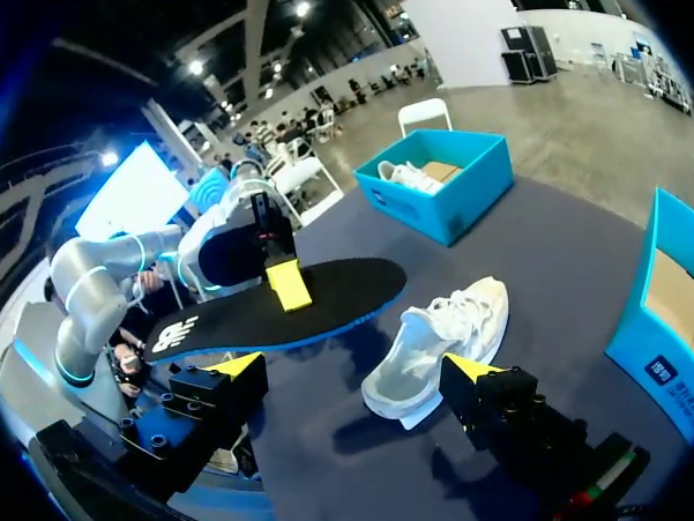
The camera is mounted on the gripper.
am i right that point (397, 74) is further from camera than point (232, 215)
Yes
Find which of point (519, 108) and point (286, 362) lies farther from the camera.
Point (519, 108)
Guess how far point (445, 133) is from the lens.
25.1 inches
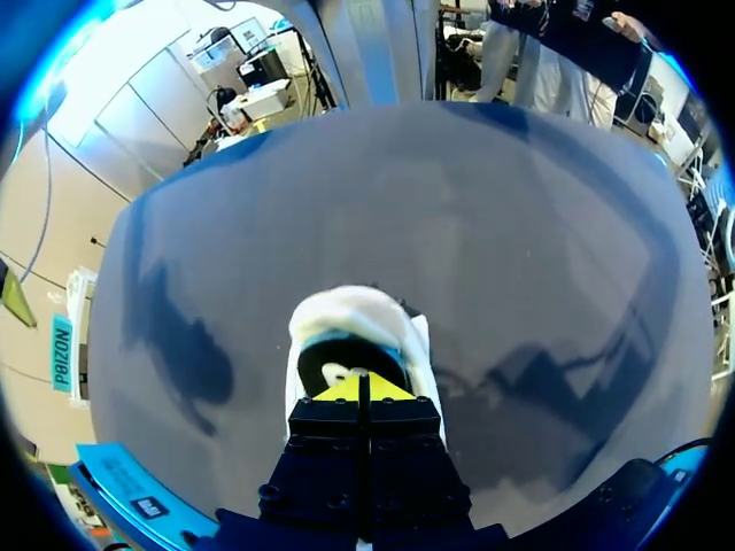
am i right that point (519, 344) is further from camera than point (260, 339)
No
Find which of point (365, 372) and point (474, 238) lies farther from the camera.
Point (474, 238)
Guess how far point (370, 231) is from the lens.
9.6 inches
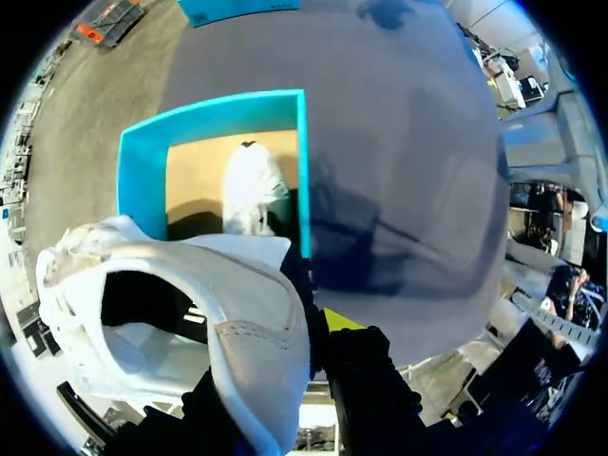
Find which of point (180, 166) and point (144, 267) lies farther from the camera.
Point (180, 166)
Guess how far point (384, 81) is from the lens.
12.6 inches
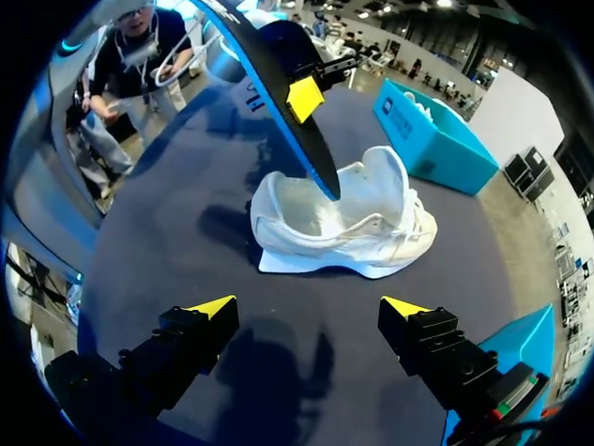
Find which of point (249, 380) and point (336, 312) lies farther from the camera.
Point (336, 312)
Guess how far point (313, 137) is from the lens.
6.1 inches
